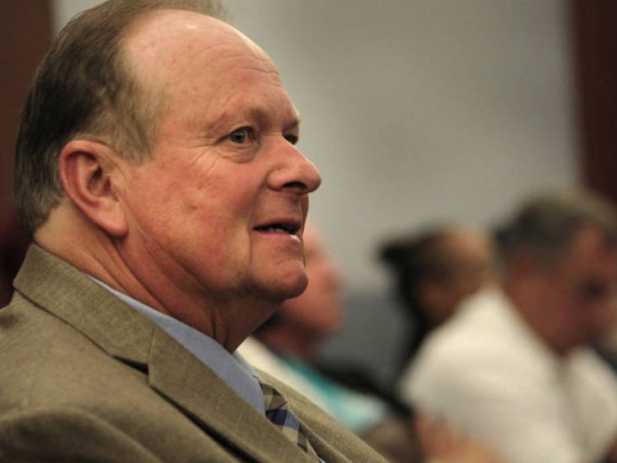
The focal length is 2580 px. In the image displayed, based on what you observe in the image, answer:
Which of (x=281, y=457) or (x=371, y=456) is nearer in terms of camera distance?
(x=281, y=457)

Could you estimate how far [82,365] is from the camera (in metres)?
2.62

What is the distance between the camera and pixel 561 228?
7886mm

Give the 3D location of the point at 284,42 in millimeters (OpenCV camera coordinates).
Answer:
(-83, -665, 9085)

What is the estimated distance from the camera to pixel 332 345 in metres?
9.25

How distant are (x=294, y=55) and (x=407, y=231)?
1.06 metres

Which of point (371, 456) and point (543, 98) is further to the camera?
point (543, 98)

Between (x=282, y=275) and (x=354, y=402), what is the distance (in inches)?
123

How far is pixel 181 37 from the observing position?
302cm

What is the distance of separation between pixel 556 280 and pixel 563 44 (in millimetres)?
3979

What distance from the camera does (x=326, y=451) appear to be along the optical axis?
3.14m

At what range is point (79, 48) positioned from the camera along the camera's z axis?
3014 millimetres

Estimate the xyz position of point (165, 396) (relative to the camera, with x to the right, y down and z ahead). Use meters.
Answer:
(-0.15, 0.17, 2.70)

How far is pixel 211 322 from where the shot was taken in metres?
3.08

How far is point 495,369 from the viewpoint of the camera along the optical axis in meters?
7.45

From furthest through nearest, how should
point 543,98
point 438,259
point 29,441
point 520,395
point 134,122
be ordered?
1. point 543,98
2. point 438,259
3. point 520,395
4. point 134,122
5. point 29,441

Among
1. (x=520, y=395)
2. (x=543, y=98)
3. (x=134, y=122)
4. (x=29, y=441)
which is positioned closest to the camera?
(x=29, y=441)

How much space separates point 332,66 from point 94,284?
6.64 metres

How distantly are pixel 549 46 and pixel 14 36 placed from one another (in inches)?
221

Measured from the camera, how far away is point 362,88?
9704mm

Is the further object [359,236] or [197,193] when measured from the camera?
[359,236]

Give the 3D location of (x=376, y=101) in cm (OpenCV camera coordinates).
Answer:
(26, -49, 983)

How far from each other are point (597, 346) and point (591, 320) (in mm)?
977
